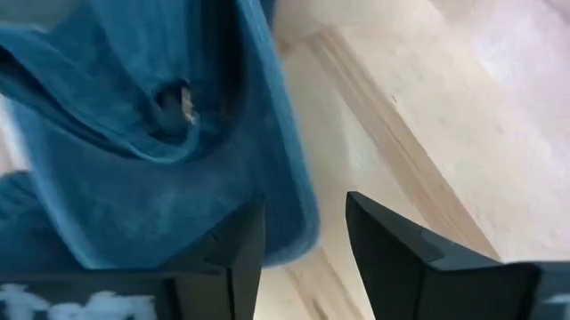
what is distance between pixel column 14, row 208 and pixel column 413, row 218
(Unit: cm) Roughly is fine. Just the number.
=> 28
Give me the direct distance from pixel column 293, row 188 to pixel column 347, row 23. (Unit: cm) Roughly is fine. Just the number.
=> 10
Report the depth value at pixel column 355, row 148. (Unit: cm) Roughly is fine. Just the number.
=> 16
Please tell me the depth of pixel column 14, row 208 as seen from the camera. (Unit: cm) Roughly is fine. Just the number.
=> 22
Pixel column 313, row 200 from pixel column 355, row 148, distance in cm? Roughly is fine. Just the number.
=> 4
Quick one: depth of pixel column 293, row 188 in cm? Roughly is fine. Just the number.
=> 15
